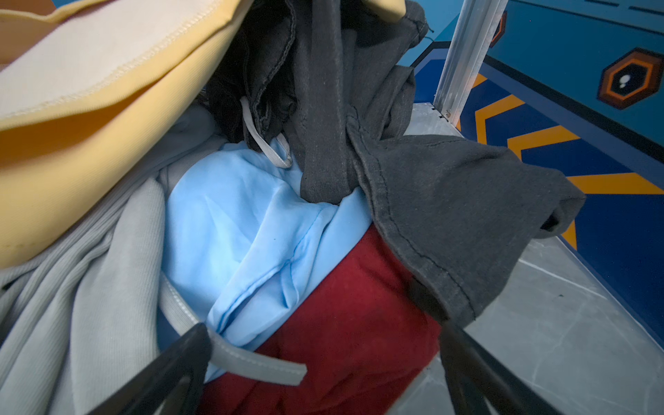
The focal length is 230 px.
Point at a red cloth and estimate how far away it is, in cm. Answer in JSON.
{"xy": [360, 334], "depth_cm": 13.1}
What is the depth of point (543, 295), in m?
0.186
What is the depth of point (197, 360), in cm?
8.6
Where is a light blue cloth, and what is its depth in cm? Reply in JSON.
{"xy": [254, 245], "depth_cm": 12.1}
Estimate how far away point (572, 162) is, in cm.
26.2
